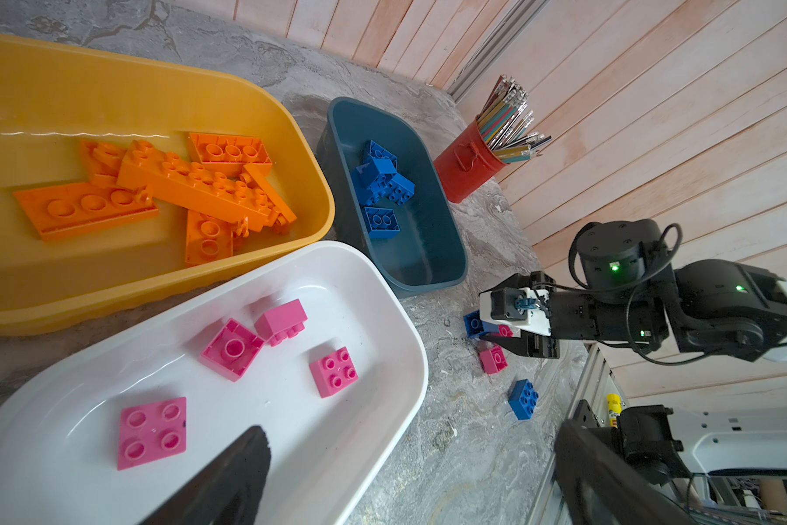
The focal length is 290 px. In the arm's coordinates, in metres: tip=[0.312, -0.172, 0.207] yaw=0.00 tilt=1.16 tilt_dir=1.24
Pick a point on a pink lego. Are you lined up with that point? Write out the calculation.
Pink lego: pixel (153, 425)
Where the gripper would land if it went straight down: (256, 462)
Offset right in the image: about -0.070 m
Offset up in the image: about 0.017 m
Image right, in the arm's axes = (cos(yaw), sin(yaw)) = (cos(0.00), sin(0.00)) = (1.000, 0.000)
Image up, in the arm's axes = (-sin(yaw), cos(yaw)) = (0.000, 1.000)
Move = offset right * image right + offset up * image up = -0.070 * (1.000, 0.000) + 0.017 * (0.000, 1.000) = (-0.070, 0.017) m
Goal = tip + move = (0.312, -0.172) + (-0.070, 0.017) = (0.242, -0.155) m
Length of the move = sqrt((-0.070)^2 + 0.017^2) = 0.072 m
Lined up (within 0.02 m)? 0.072 >= 0.02, so no
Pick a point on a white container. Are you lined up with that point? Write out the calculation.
White container: pixel (333, 438)
Where the gripper would land if it went straight down: (256, 462)
Offset right in the image: about 0.060 m
Offset up in the image: about 0.018 m
Image right, in the arm's axes = (cos(yaw), sin(yaw)) = (cos(0.00), sin(0.00)) = (1.000, 0.000)
Image up, in the arm's axes = (-sin(yaw), cos(yaw)) = (0.000, 1.000)
Move = offset right * image right + offset up * image up = 0.060 * (1.000, 0.000) + 0.018 * (0.000, 1.000) = (0.060, 0.018) m
Goal = tip + move = (0.312, -0.172) + (0.060, 0.018) = (0.372, -0.154) m
Length of the move = sqrt(0.060^2 + 0.018^2) = 0.063 m
Lined up (within 0.02 m)? 0.063 >= 0.02, so no
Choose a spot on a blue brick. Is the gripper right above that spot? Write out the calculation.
Blue brick: pixel (523, 398)
Where the gripper would land if it went straight down: (256, 462)
Offset right in the image: about 0.344 m
Offset up in the image: about 0.077 m
Image right, in the arm's axes = (cos(yaw), sin(yaw)) = (cos(0.00), sin(0.00)) = (1.000, 0.000)
Image up, in the arm's axes = (-sin(yaw), cos(yaw)) = (0.000, 1.000)
Move = offset right * image right + offset up * image up = 0.344 * (1.000, 0.000) + 0.077 * (0.000, 1.000) = (0.344, 0.077) m
Goal = tip + move = (0.312, -0.172) + (0.344, 0.077) = (0.656, -0.095) m
Length of the move = sqrt(0.344^2 + 0.077^2) = 0.353 m
Lined up (within 0.02 m)? 0.353 >= 0.02, so no
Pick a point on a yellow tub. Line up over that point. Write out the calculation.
Yellow tub: pixel (74, 93)
Where the gripper would land if it went straight down: (256, 462)
Offset right in the image: about -0.187 m
Offset up in the image: about 0.207 m
Image right, in the arm's axes = (cos(yaw), sin(yaw)) = (cos(0.00), sin(0.00)) = (1.000, 0.000)
Image up, in the arm's axes = (-sin(yaw), cos(yaw)) = (0.000, 1.000)
Move = offset right * image right + offset up * image up = -0.187 * (1.000, 0.000) + 0.207 * (0.000, 1.000) = (-0.187, 0.207) m
Goal = tip + move = (0.312, -0.172) + (-0.187, 0.207) = (0.125, 0.035) m
Length of the move = sqrt((-0.187)^2 + 0.207^2) = 0.279 m
Lined up to begin with (within 0.02 m)? 0.279 >= 0.02, so no
